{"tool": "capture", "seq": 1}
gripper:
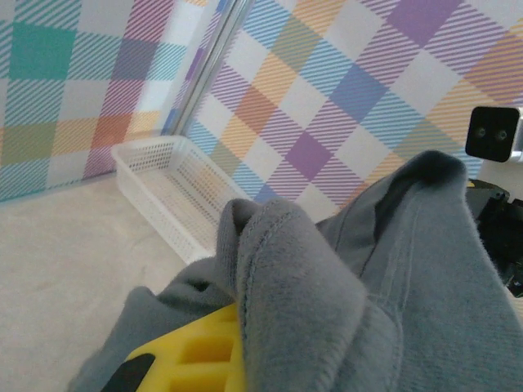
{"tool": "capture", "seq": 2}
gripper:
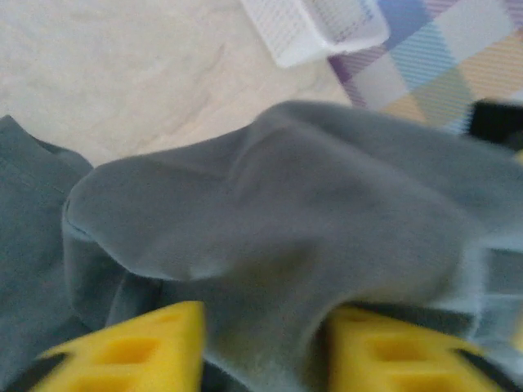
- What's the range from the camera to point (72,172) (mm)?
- 264 mm
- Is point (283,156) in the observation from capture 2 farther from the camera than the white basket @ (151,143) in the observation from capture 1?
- No
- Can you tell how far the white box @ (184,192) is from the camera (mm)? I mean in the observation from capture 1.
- 882 mm
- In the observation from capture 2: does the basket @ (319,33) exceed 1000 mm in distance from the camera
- No
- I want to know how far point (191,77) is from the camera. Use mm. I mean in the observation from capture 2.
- 407 mm
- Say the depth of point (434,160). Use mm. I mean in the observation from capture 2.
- 77 mm
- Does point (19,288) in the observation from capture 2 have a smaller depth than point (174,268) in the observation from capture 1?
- Yes
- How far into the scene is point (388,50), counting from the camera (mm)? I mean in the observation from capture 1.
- 608 mm
